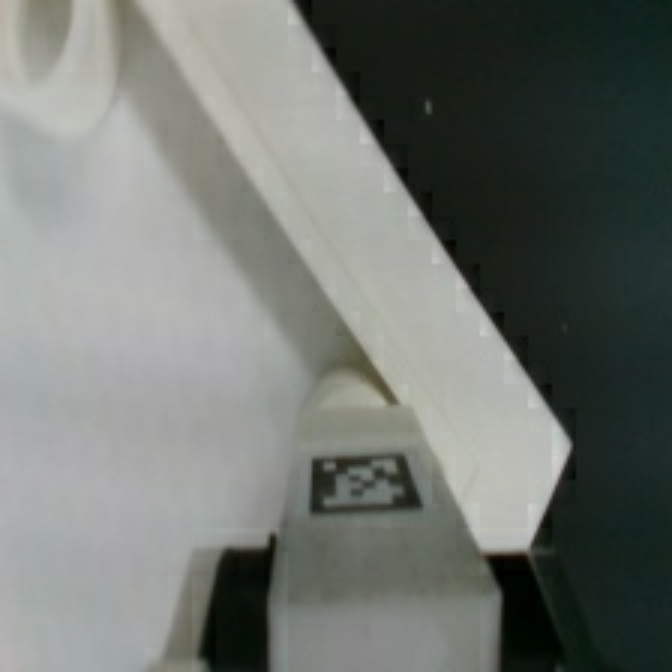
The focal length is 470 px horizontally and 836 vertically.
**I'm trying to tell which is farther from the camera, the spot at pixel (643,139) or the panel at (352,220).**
spot at pixel (643,139)

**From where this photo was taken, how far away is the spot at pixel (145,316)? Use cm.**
15.4

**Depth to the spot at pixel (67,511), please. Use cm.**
15.5

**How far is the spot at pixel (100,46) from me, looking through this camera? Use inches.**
5.5

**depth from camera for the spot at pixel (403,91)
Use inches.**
6.3

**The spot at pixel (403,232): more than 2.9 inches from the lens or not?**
Yep.

